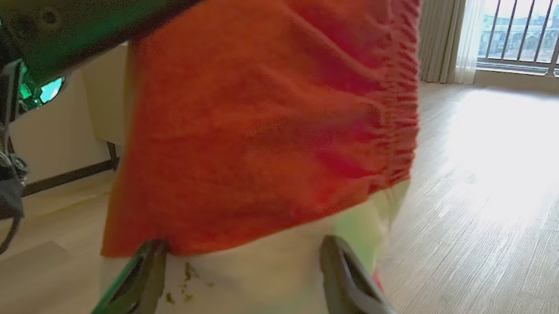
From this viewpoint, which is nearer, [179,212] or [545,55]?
[179,212]

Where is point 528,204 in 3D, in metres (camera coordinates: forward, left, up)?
(1.309, -0.795, -0.156)

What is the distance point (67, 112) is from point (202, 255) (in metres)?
1.492

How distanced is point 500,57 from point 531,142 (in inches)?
61.81

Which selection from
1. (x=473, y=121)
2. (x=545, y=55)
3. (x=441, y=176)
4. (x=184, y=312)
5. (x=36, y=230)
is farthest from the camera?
(x=545, y=55)

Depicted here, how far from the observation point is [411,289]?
89.6 centimetres

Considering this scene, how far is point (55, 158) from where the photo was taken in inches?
54.88

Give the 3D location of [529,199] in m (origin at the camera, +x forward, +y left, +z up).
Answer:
(1.353, -0.826, -0.143)

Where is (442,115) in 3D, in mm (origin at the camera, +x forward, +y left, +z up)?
(2314, -916, 228)

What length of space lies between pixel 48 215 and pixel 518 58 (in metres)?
3.339

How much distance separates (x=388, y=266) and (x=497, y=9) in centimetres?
291.7

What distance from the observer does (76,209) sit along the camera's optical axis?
121.2 centimetres

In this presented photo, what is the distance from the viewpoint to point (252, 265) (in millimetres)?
116

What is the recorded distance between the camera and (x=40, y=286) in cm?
84.6

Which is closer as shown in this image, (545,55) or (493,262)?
(493,262)

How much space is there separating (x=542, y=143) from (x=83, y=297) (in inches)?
78.71

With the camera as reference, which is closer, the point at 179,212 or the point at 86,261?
the point at 179,212

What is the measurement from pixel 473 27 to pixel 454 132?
157.6 cm

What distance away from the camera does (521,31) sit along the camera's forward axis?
3.082 m

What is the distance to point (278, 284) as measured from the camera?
4.57 inches

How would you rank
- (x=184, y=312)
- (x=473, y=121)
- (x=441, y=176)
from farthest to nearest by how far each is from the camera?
(x=473, y=121)
(x=441, y=176)
(x=184, y=312)

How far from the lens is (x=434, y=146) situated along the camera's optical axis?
71.50 inches

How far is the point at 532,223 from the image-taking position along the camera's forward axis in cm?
120.2
